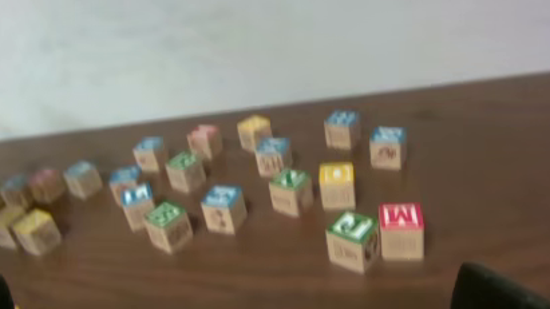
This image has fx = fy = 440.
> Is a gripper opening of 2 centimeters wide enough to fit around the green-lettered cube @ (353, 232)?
no
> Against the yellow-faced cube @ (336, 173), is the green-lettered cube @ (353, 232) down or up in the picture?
down
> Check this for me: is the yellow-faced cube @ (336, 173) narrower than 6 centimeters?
yes
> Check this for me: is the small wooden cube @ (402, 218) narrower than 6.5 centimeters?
yes
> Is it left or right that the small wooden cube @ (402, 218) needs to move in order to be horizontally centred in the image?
left
